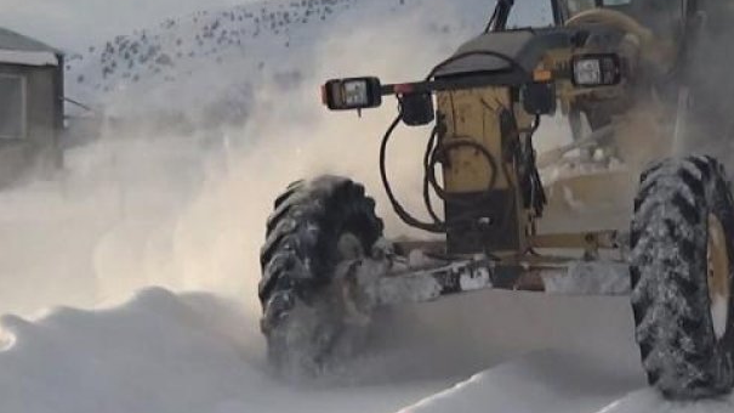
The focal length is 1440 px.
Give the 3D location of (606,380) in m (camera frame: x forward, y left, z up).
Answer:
(8.01, -1.34, -0.98)

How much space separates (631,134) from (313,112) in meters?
4.26

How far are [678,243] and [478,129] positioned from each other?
1.42 m

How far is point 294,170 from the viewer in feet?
36.9

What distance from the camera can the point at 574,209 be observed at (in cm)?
879

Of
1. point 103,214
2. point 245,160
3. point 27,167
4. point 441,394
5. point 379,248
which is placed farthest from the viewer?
point 27,167

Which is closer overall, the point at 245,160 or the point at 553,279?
the point at 553,279

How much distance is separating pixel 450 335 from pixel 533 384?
5.00ft

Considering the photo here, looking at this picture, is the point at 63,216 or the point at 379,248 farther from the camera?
the point at 63,216

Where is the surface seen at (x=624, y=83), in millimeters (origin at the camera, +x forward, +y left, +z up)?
(8387, -1511, 725)

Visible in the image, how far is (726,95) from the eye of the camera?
976 cm

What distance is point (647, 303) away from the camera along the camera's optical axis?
713 cm

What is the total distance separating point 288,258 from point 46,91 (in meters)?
27.8

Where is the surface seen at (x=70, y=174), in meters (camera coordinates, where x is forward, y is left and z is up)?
(34.05, 6.84, 0.74)

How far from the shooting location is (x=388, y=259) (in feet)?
27.5

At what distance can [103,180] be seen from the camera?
31808mm

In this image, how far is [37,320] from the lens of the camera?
26.0 feet

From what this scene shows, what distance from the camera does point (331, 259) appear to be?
27.7 ft

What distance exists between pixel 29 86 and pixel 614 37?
27.6m

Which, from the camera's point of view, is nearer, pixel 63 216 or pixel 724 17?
pixel 724 17

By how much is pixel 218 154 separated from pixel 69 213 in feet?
26.7

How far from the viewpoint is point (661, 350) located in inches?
278

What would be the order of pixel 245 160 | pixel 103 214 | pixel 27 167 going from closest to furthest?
pixel 245 160
pixel 103 214
pixel 27 167
